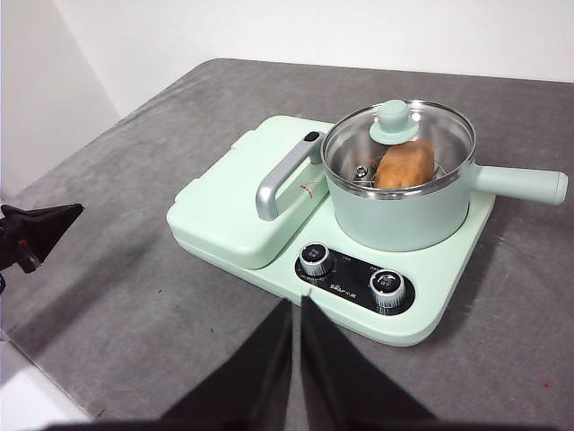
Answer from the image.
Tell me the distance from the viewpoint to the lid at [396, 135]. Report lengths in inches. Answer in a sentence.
From the lens, the lid at [396, 135] is about 15.8 inches away.
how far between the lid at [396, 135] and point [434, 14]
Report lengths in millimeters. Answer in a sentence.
In the real scene, the lid at [396, 135] and point [434, 14] are separated by 449 millimeters, point to point.
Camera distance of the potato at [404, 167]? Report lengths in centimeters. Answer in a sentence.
In camera coordinates, the potato at [404, 167] has a depth of 40.9 centimeters.
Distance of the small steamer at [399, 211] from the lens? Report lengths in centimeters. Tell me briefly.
The small steamer at [399, 211] sits 39.2 centimeters from the camera.
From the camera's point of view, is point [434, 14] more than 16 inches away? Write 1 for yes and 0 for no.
1
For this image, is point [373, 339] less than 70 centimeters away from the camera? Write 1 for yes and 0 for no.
1
